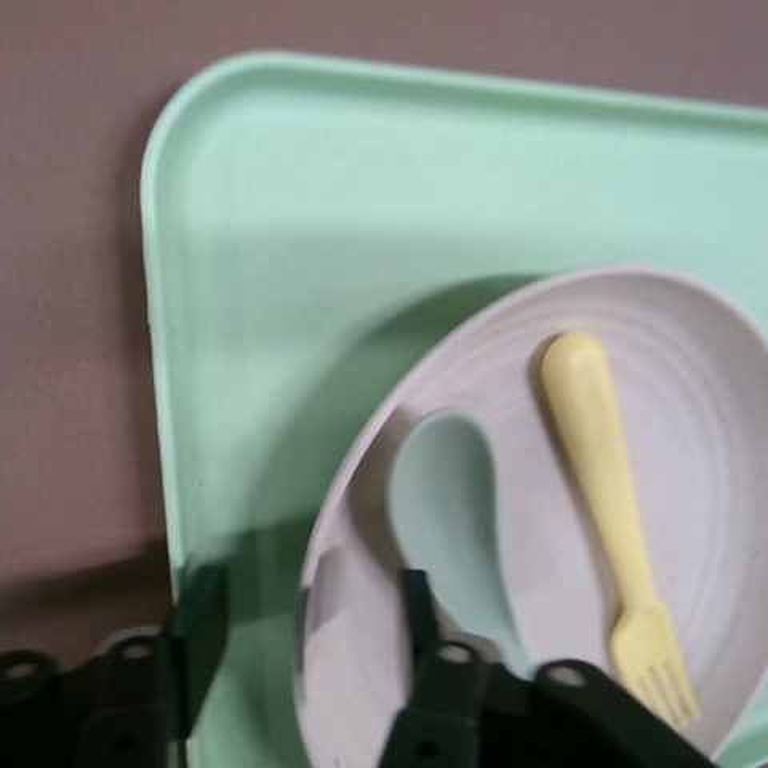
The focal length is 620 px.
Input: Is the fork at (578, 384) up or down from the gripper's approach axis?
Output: In the end effector's frame, pointing straight at the fork at (578, 384) requires the gripper to move up.
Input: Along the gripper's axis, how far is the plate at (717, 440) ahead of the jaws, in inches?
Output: 2.6 in ahead.
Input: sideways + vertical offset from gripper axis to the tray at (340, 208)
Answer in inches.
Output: It's 0.3 in right and 4.3 in up in the gripper's frame.
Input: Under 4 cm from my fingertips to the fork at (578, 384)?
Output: No.
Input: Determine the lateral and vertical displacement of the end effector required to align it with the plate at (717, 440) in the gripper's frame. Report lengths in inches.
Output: You'd move 5.7 in right and 1.5 in up.
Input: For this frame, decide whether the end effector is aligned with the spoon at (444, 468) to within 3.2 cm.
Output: No.
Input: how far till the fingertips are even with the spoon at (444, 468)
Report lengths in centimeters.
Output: Around 1.1 cm forward.
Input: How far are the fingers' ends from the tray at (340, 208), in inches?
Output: It's 4.4 in.
